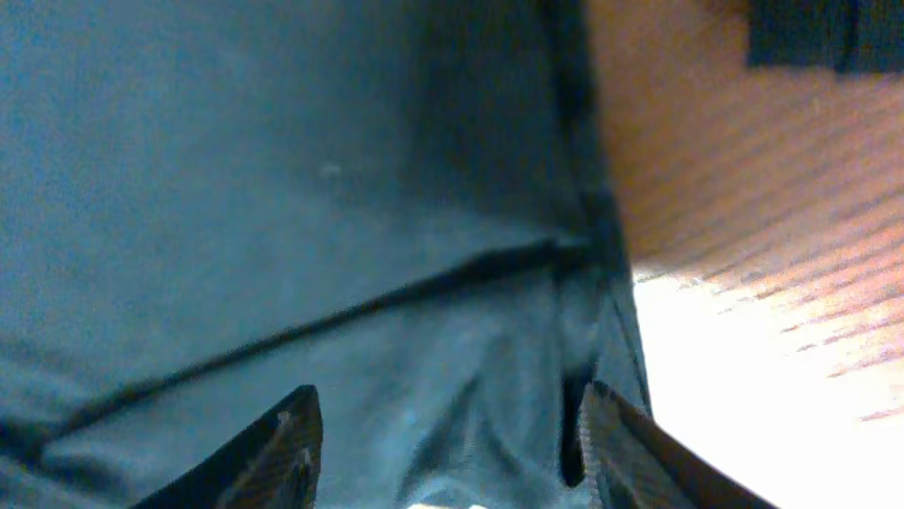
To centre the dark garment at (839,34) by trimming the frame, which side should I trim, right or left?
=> Left.
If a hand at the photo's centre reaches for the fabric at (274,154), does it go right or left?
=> Left.
